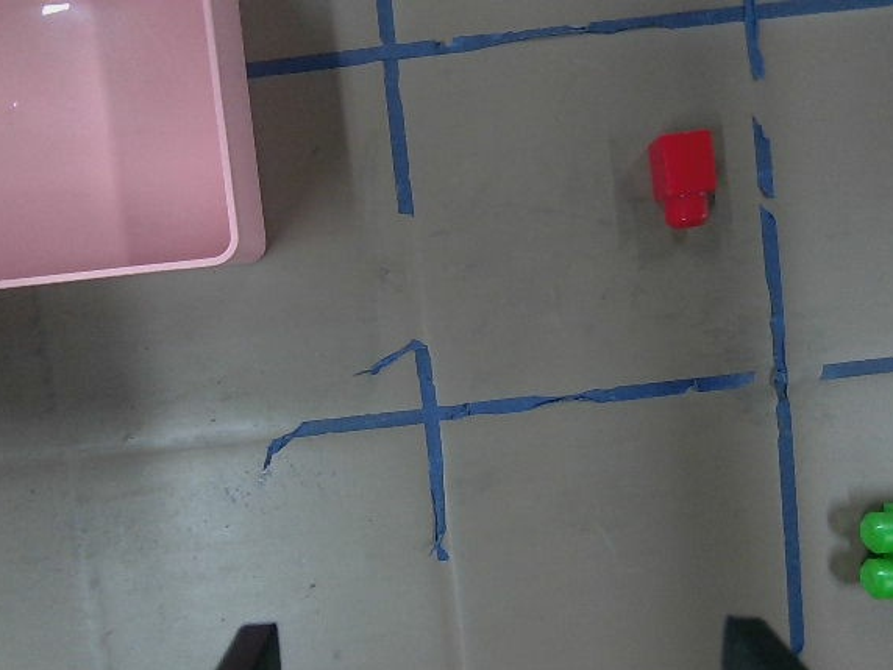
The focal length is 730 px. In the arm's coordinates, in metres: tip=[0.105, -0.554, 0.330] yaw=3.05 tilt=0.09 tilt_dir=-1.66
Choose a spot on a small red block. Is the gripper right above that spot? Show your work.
Small red block: at (684, 172)
Where the gripper would land: (463, 450)
Gap right in the picture ≈ 0.138 m
Gap up in the picture ≈ 0.174 m
Picture right, in the arm's axes = (cos(yaw), sin(yaw)) = (cos(3.05), sin(3.05)) = (-0.996, 0.091)
Picture up, in the arm's axes = (-sin(yaw), cos(yaw)) = (-0.091, -0.996)
Move = gap right * picture right + gap up * picture up = 0.138 * (-0.996, 0.091) + 0.174 * (-0.091, -0.996) = (-0.153, -0.161) m
New position = tip + move = (0.105, -0.554) + (-0.153, -0.161) = (-0.048, -0.715) m
Distance to move = sqrt((-0.153)^2 + (-0.161)^2) = 0.222 m
Lined up (within 0.02 m)? 0.222 >= 0.02, so no
